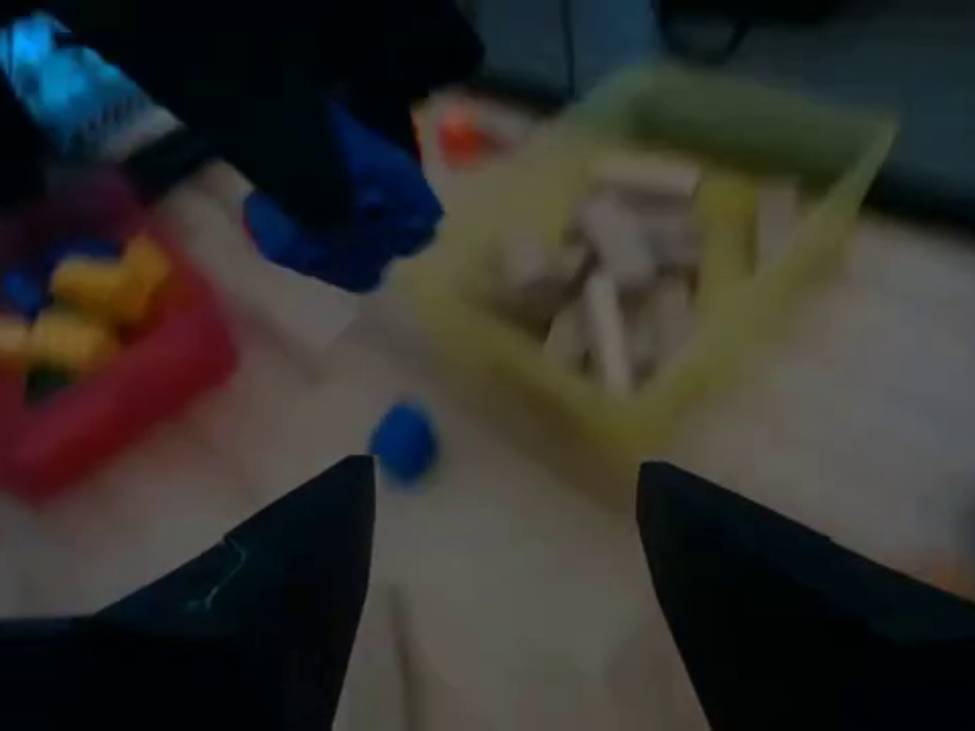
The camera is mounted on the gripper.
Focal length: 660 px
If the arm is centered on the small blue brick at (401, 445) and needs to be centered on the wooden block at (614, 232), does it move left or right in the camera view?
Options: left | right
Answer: right
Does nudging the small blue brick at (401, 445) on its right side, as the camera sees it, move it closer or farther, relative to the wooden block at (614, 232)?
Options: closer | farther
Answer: farther
